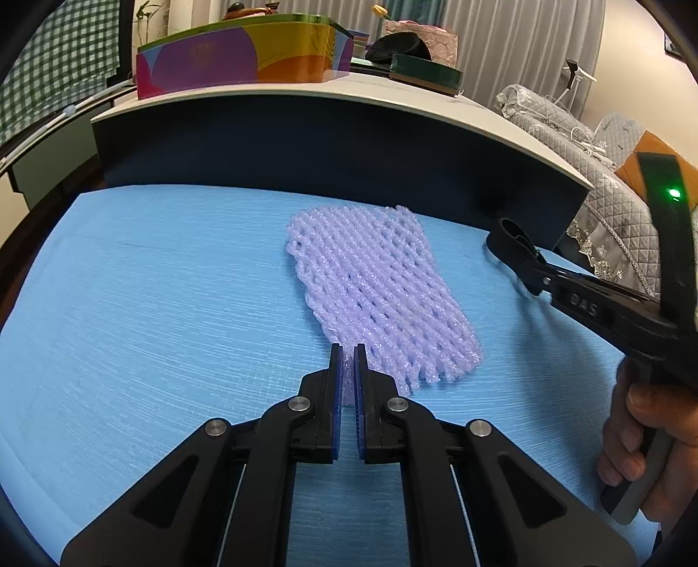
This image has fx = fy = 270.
- Which object lies further away from the lens, the blue mat at [153, 305] or pixel [556, 325]?
A) the blue mat at [153, 305]
B) pixel [556, 325]
- B
- Which object lies further away from the lens, pixel [437, 487] or pixel [261, 422]?
A) pixel [261, 422]
B) pixel [437, 487]
- A
- Which object lies further away from the lens, pixel [552, 254] or pixel [163, 404]?
A) pixel [163, 404]
B) pixel [552, 254]
- B
- Which object lies further away from the lens, pixel [175, 154] or pixel [549, 392]?
A) pixel [175, 154]
B) pixel [549, 392]
- A
- Straight-line distance, the blue mat at [153, 305] to pixel [163, 404]?
A) 38mm
B) 68mm
- B
- For the log: distance between pixel [175, 154] and pixel [556, 325]?
A) 234mm
B) 399mm
C) 681mm
D) 1161mm
- B
